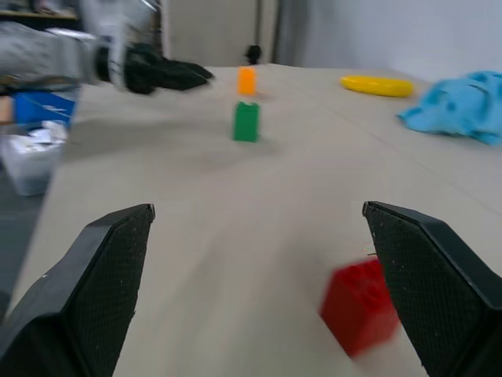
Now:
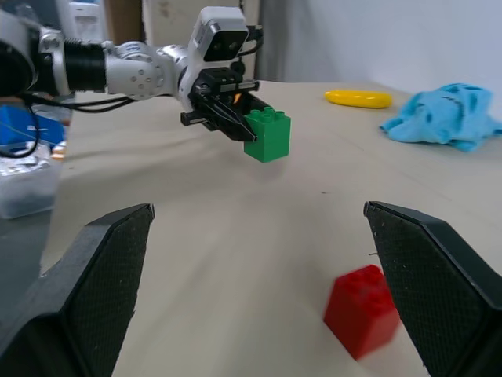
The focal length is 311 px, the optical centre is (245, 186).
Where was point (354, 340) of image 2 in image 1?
[350, 336]
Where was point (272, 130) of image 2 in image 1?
moved
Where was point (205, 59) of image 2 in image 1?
moved
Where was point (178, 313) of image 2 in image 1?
[168, 297]
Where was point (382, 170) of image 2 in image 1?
[396, 160]
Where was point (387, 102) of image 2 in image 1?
[407, 90]
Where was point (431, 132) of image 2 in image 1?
[453, 122]
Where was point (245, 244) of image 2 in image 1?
[244, 230]
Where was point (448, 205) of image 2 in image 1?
[464, 199]
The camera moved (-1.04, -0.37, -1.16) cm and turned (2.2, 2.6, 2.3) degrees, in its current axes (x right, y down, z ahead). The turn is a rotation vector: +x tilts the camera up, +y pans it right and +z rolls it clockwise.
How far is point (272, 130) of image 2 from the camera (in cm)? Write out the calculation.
Same point in image 1: it moved, so can't triangulate
Estimated depth ≈ 31.3 cm
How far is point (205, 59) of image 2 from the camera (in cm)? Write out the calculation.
Same point in image 1: it moved, so can't triangulate
Estimated depth ≈ 32.1 cm
